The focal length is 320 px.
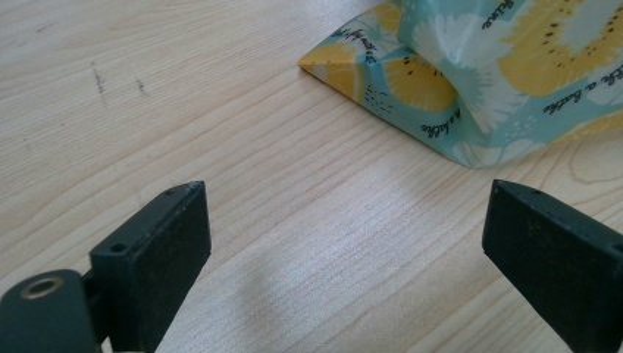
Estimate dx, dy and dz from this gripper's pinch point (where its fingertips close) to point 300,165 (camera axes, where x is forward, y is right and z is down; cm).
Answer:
(3.6, -1.5, -1.3)

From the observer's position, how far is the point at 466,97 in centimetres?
11.3

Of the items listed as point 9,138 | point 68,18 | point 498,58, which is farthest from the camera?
point 68,18

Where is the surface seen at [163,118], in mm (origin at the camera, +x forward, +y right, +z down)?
(169, -79, -31)

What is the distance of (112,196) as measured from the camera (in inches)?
5.86

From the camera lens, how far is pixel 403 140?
0.152m

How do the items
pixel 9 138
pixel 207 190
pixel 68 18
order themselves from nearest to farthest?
pixel 207 190, pixel 9 138, pixel 68 18

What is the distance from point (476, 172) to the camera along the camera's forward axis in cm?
14.1

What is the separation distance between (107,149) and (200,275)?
87 millimetres

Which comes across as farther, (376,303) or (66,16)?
(66,16)

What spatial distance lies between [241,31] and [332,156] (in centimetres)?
10.8

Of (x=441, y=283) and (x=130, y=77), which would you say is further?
(x=130, y=77)

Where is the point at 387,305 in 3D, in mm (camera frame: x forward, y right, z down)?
(118, 28, 48)

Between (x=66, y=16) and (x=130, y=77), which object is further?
(x=66, y=16)

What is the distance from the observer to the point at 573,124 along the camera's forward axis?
118 mm

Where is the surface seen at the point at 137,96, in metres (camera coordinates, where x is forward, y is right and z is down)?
(0.178, -0.098, -0.045)

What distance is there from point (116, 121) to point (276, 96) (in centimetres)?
8.7

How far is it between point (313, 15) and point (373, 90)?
3.42 inches

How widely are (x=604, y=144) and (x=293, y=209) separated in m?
0.143

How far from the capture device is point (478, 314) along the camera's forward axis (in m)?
0.114

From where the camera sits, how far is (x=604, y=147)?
0.467ft

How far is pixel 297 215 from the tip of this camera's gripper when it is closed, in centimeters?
3.0

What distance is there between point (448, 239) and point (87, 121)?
0.191 m

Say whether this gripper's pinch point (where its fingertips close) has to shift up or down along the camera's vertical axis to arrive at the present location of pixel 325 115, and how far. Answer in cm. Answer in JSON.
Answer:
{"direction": "up", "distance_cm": 3.9}

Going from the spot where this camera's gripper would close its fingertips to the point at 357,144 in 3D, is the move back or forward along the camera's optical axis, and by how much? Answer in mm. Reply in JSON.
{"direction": "forward", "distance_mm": 39}

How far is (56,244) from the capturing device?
0.139 meters

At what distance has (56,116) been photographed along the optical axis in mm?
176
